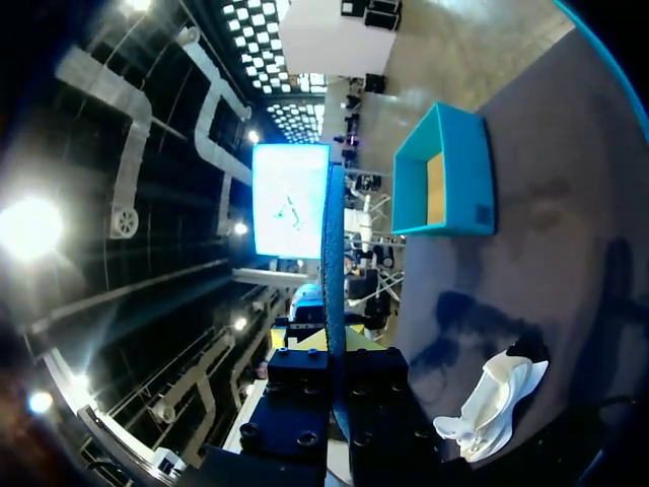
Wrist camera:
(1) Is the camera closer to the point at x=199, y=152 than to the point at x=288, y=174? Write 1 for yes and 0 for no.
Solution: 0
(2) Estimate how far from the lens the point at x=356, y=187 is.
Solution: That's 4.92 m.
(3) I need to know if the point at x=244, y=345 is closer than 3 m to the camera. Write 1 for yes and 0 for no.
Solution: 0
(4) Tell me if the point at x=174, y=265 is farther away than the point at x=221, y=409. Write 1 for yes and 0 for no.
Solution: 0
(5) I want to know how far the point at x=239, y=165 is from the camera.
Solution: Approximately 6.07 m.
